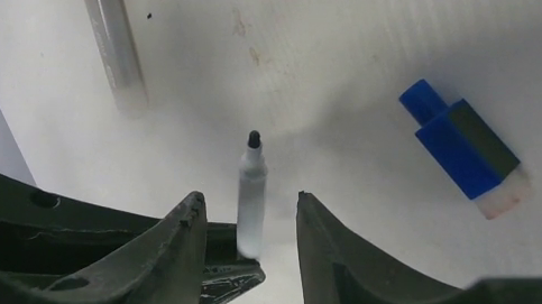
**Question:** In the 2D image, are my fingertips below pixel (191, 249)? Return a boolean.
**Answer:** false

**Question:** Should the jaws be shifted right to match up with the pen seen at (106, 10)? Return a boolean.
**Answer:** false

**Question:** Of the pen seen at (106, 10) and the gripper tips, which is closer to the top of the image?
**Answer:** the pen seen at (106, 10)

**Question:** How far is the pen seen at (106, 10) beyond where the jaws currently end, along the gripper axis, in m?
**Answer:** 0.12

